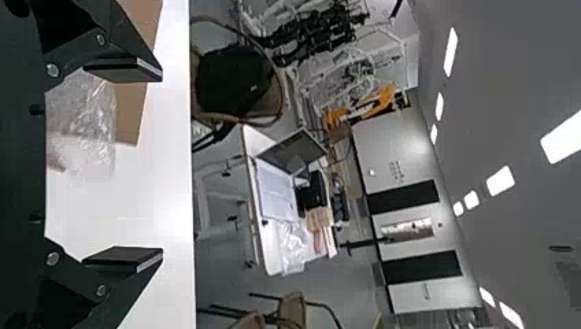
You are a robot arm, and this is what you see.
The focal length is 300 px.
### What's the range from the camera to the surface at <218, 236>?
204 cm

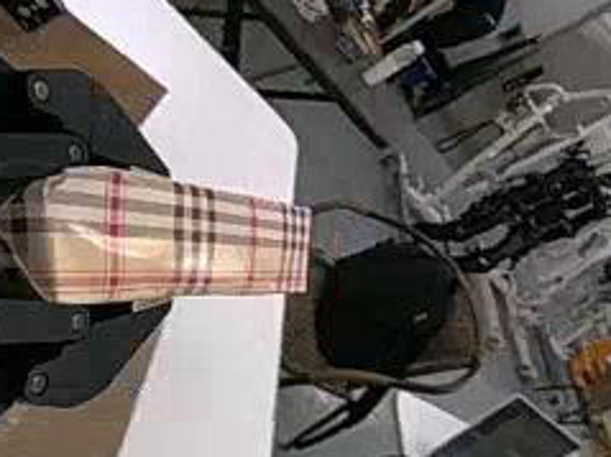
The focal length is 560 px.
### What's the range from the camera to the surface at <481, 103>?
495 cm

